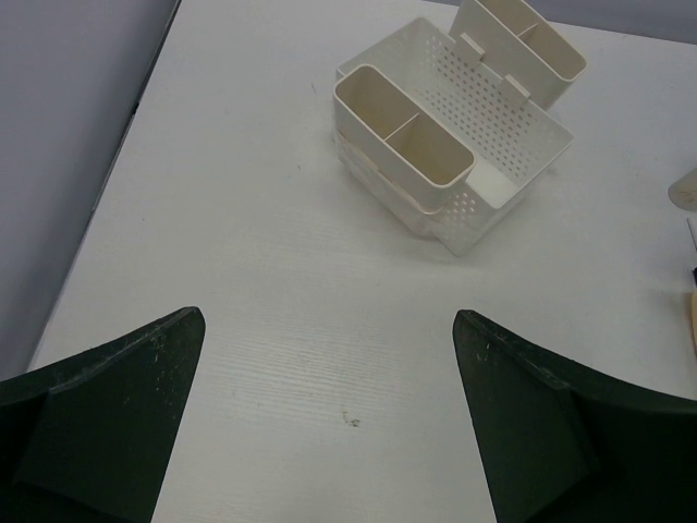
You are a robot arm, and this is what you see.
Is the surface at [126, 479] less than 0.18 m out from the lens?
Yes.

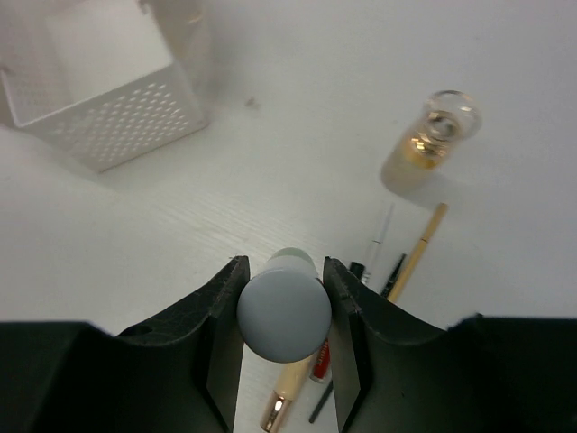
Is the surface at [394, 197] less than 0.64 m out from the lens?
Yes.

